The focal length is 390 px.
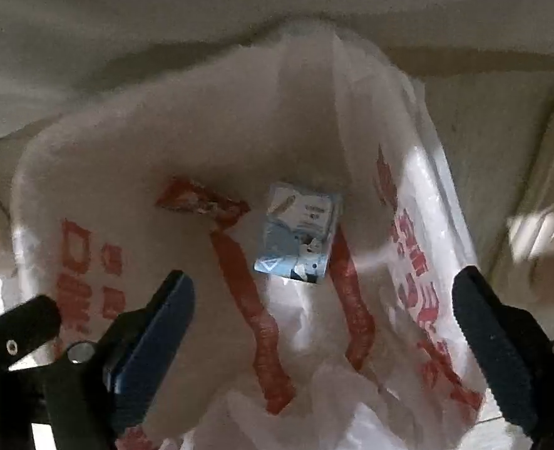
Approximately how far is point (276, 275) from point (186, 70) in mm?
196

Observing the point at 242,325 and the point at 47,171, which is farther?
the point at 242,325

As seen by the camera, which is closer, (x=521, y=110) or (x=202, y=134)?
(x=202, y=134)

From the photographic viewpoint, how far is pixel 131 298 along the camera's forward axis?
0.814 ft

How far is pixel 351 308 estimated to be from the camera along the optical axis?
30.0cm

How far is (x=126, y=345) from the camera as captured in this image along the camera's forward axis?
0.09m

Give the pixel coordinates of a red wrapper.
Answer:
[199,201]

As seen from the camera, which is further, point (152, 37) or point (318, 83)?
point (318, 83)

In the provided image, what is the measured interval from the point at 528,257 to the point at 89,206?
0.39m

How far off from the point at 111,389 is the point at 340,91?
0.560 ft

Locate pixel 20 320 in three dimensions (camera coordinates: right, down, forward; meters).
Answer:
(-0.090, 0.036, 0.110)

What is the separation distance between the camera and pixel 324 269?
1.018 feet

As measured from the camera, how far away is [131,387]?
81 mm

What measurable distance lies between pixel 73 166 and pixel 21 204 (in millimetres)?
40

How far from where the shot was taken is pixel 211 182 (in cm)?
30.2

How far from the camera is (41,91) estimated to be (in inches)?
6.66

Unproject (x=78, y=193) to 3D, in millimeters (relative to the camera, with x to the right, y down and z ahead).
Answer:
(-122, -15, 214)

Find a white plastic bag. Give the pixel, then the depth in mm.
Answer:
[265,305], 331 mm

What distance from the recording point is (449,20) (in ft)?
0.45
